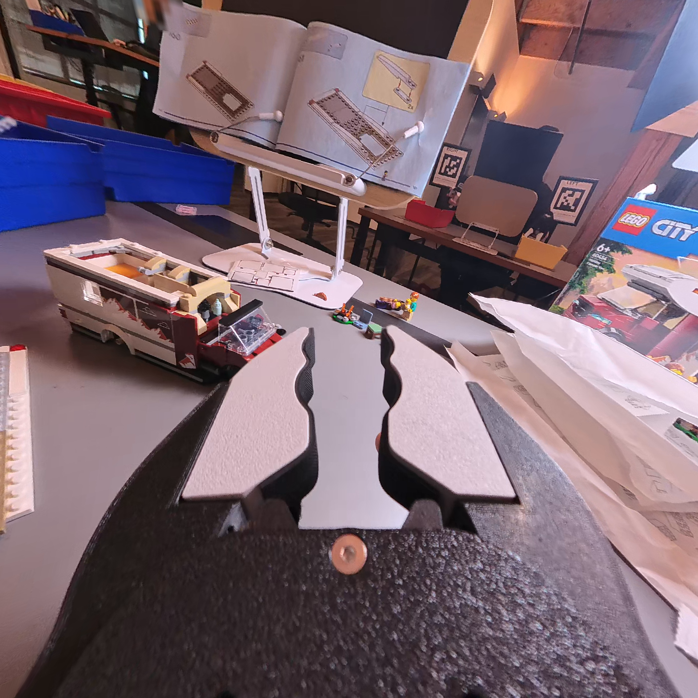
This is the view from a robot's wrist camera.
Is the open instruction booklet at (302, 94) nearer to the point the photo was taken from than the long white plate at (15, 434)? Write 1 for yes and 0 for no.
0

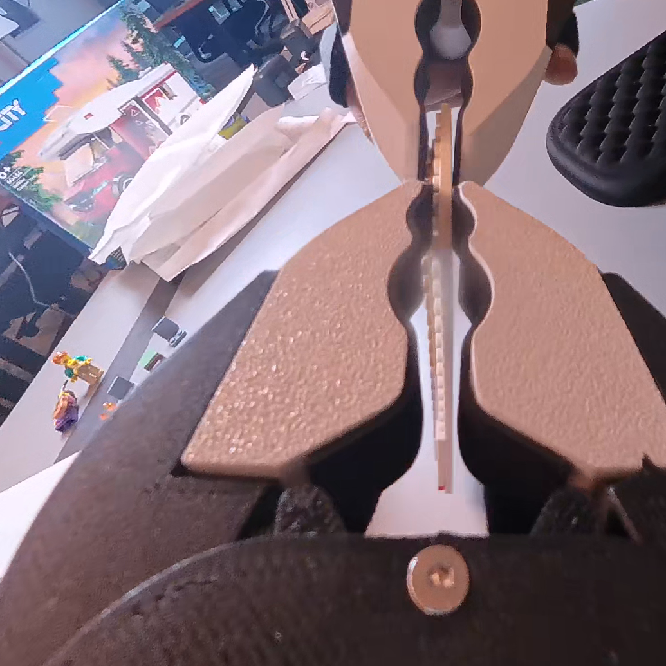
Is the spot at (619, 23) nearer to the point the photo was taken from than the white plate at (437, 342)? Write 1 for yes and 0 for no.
0

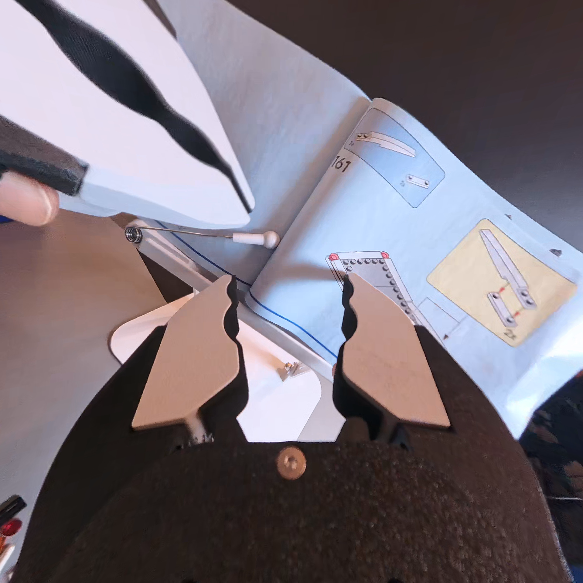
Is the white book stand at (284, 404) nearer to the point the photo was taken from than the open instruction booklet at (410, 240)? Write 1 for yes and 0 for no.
0

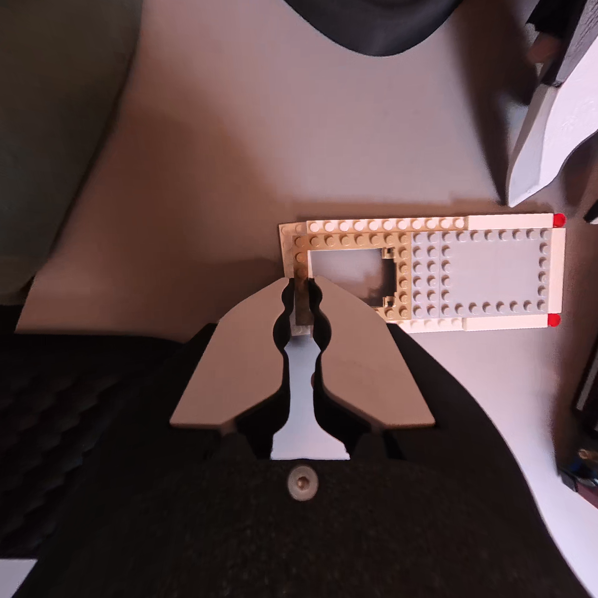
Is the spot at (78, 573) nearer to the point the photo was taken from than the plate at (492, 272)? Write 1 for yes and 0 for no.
1

